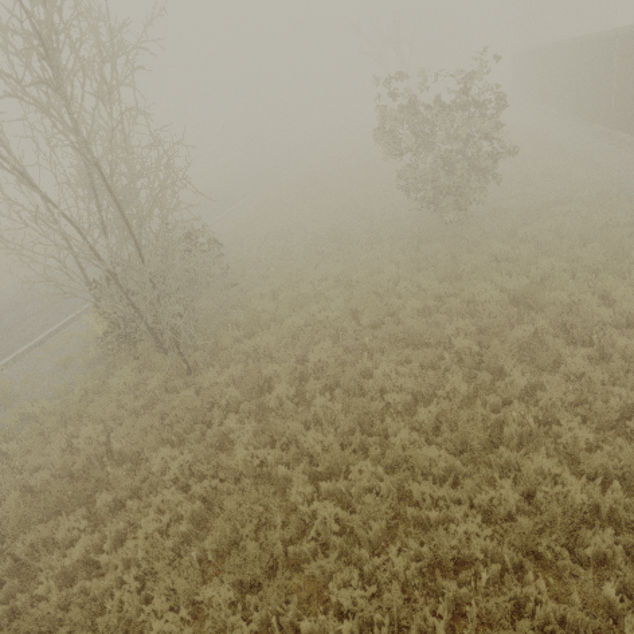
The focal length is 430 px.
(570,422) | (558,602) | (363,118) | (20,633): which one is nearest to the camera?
(558,602)

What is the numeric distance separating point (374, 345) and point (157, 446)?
4.78 m

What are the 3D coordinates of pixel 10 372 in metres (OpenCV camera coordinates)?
(-8.71, 1.52, 12.76)

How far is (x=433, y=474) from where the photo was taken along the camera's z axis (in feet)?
22.3

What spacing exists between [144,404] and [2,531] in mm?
3254

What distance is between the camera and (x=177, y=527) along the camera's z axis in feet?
22.2

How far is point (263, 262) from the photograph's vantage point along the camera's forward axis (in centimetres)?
1581

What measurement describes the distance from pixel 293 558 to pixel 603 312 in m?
7.46

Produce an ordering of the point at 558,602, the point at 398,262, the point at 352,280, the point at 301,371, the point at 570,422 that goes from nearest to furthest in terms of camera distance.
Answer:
the point at 558,602 → the point at 570,422 → the point at 301,371 → the point at 352,280 → the point at 398,262

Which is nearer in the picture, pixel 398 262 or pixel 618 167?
pixel 398 262

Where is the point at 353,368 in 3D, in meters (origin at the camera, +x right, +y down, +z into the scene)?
(0.83, 1.08, 9.48)

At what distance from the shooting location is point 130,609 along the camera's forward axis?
5.89 meters

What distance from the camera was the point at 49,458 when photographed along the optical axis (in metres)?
8.68

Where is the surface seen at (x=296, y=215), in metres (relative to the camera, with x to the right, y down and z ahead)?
(-0.99, -5.10, 20.96)

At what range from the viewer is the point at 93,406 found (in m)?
9.81

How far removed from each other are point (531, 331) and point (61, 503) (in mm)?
9320

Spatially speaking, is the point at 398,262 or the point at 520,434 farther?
the point at 398,262

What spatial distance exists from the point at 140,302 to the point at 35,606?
573 centimetres

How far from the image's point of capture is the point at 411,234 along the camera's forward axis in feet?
48.9

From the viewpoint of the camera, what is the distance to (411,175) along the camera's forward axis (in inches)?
562

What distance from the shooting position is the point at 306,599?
576 cm

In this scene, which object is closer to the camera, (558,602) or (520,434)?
(558,602)

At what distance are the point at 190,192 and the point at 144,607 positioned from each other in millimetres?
33880
